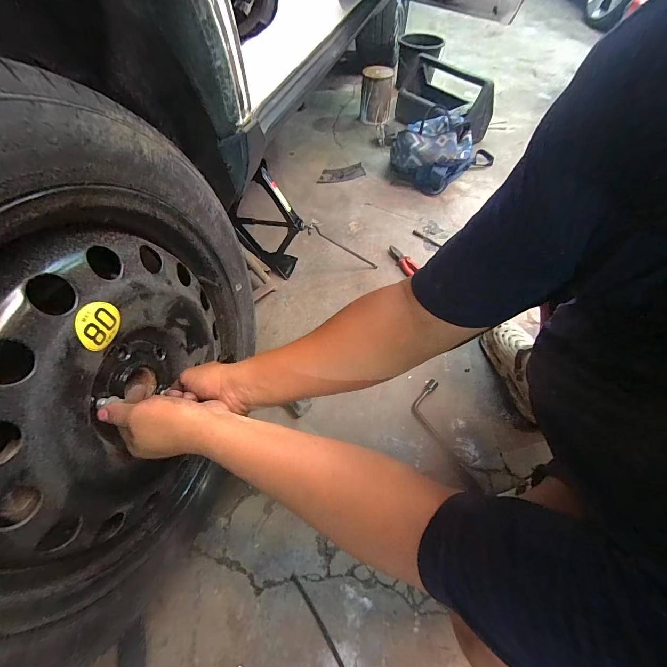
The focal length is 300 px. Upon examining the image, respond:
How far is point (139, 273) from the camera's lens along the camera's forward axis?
372mm

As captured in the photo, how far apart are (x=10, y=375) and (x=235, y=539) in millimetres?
524

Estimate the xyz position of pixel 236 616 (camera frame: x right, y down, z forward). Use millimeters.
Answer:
(-178, 518, 545)

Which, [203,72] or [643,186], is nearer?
[643,186]

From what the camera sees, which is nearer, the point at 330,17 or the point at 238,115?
the point at 238,115

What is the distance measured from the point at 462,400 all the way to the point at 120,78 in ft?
2.975

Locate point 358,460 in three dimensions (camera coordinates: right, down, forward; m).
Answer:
(0.025, 0.132, 0.314)

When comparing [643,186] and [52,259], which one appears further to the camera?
[52,259]

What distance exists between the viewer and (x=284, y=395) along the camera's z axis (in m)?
0.386

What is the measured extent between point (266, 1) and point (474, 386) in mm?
1119

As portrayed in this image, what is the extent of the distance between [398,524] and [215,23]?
58.0 centimetres

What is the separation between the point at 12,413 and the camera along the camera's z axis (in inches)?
10.07

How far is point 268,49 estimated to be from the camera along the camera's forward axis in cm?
123.8

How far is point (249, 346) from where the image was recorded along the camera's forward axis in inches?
26.69

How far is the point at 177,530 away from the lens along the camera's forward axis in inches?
19.21

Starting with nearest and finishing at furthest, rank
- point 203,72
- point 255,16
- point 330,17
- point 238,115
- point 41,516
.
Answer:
1. point 41,516
2. point 203,72
3. point 238,115
4. point 255,16
5. point 330,17

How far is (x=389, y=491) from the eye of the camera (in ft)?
0.965

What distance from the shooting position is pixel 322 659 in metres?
0.504

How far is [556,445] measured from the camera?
2.027 ft

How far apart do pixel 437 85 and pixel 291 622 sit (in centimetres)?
220.3

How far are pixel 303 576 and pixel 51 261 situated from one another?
0.657 metres

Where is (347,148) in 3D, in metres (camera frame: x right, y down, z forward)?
(0.070, -0.916, 1.532)

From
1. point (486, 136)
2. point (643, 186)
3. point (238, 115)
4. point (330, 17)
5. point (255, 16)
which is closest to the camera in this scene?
point (643, 186)
